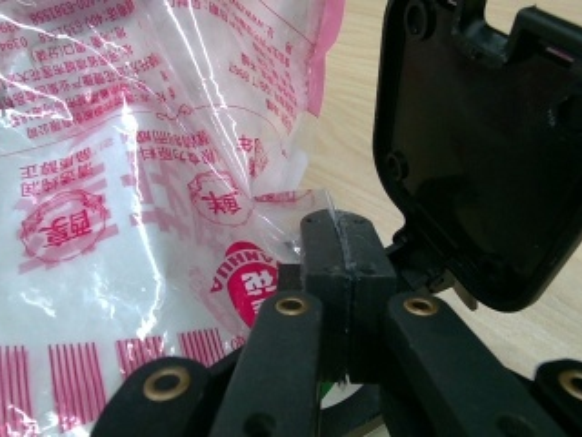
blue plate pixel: no blue plate in view
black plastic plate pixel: (502,137)
